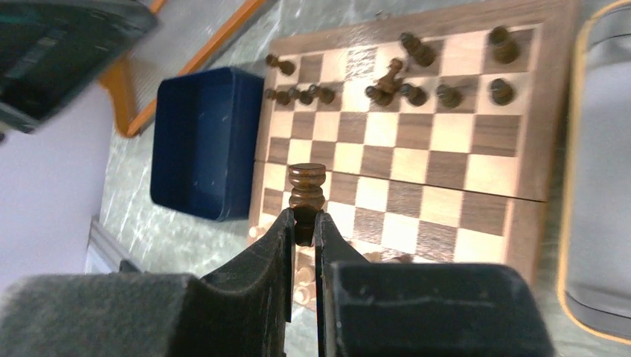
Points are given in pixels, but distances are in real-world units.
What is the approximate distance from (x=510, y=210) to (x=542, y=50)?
111 mm

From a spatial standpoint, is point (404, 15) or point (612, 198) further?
point (404, 15)

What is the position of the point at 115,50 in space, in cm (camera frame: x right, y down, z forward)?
(-10.7, -6.6, 16.7)

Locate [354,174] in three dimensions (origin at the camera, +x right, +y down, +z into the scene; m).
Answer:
(0.031, -0.002, 0.304)

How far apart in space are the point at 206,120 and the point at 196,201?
0.413 ft

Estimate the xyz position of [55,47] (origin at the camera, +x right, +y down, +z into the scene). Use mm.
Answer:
(-129, -63, 155)

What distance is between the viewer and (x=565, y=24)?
0.210 m

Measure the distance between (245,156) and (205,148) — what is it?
14.2 cm

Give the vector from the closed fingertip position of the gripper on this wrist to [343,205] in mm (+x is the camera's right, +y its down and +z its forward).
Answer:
(27, 9, 160)

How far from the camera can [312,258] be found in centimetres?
33.0

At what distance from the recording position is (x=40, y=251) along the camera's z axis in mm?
696

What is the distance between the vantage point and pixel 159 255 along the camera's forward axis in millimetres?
569

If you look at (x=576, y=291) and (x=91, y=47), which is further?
(x=576, y=291)

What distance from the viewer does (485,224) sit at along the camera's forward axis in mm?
235

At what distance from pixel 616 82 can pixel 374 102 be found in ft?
0.551

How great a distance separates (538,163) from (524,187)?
0.018 metres

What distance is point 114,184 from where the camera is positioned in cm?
69.6

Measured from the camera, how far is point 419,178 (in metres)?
0.266

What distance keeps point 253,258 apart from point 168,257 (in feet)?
1.745

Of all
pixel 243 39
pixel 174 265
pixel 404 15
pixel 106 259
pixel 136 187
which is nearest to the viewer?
pixel 404 15

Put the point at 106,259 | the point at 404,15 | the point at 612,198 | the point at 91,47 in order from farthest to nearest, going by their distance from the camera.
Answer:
the point at 106,259, the point at 404,15, the point at 612,198, the point at 91,47

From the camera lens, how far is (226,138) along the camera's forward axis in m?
0.460

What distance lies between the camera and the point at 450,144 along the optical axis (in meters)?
0.252

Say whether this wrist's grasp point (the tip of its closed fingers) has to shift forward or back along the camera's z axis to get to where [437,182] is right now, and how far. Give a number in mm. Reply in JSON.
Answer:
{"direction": "forward", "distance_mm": 107}

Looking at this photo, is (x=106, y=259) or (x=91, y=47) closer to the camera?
(x=91, y=47)

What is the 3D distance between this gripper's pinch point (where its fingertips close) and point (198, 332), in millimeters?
107

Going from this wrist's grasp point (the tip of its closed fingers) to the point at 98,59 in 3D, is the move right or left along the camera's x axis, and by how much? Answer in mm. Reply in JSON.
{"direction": "left", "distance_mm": 110}
